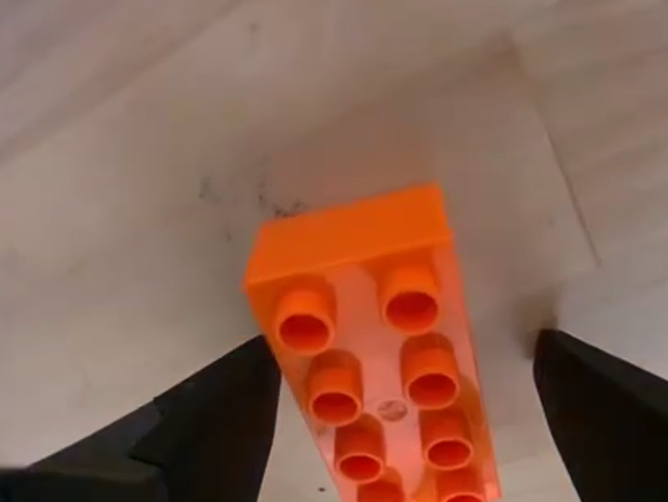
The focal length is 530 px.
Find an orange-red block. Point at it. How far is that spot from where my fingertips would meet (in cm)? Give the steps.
Where the fingertips would meet: at (404, 357), depth ≈ 11.0 cm
Orange-red block: at (353, 284), depth ≈ 8.0 cm
Ahead = object depth − fingertip depth = 8.0 − 11.0 = -3.0 cm
Right of the fingertips ≈ -1.0 cm
Down from the fingertips ≈ -1.6 cm
Straight-line distance = √(ahead² + right² + down²) = √((-3.0)² + (-1.0)² + (-1.6)²) = 3.5 cm
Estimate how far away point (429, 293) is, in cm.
7.6
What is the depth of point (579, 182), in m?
0.090
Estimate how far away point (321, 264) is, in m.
0.079
